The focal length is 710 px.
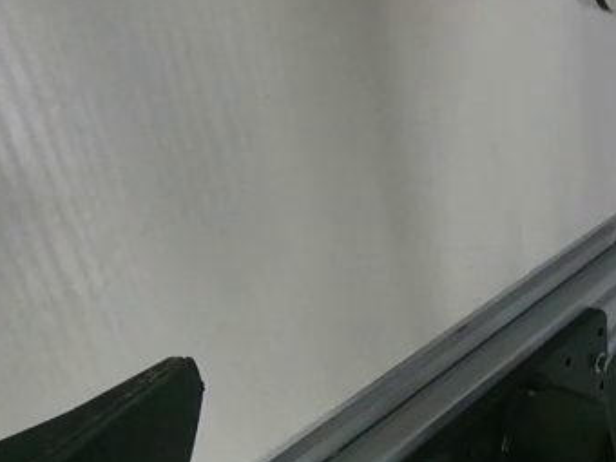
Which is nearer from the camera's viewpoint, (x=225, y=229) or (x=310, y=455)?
(x=225, y=229)

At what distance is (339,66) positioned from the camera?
265 mm

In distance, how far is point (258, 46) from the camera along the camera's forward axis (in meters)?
0.241

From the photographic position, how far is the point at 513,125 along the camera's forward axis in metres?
0.345

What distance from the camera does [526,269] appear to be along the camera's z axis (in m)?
0.376

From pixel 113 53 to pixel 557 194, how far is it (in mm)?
262

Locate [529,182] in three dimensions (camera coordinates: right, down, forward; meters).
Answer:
(0.117, -0.026, 0.364)

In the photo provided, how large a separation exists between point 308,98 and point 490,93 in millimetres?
111

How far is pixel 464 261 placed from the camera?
336mm

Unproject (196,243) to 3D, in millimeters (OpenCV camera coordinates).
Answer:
(-36, 5, 237)

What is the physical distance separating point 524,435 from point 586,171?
0.517ft

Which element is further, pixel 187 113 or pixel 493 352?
pixel 493 352

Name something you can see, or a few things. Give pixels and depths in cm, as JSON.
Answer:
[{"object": "tabletop", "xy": [169, 120], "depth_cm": 22.4}, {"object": "rail", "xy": [348, 448], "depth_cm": 31.4}]

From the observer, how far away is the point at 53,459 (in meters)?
0.093

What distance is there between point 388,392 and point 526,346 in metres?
0.101

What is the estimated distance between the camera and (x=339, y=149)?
0.891 feet

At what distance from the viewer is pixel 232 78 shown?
0.778 ft

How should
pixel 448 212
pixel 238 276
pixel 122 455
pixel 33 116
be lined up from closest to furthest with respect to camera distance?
pixel 122 455, pixel 33 116, pixel 238 276, pixel 448 212
